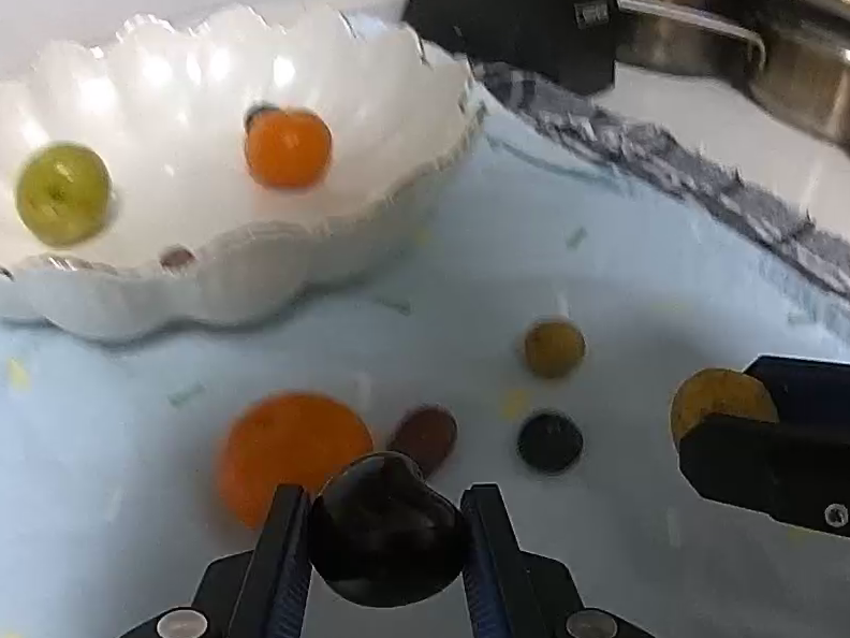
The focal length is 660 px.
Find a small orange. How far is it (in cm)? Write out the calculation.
Location: (289, 148)
Opposite edges: (243, 146), (332, 151)
Apparent span = sqrt((332 - 243)^2 + (151 - 146)^2) = 89 px
Actual span: about 4.5 cm
Distance = focal length * actual span / apparent span = 660 * 4.5 / 89 = 33.4 cm
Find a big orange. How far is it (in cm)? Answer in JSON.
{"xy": [287, 465], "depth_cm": 17.8}
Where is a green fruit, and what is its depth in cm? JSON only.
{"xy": [61, 193], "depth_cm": 27.0}
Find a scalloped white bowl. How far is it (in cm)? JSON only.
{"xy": [222, 293], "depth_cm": 21.3}
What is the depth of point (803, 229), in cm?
33.7
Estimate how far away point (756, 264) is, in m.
0.279
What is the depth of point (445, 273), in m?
0.285
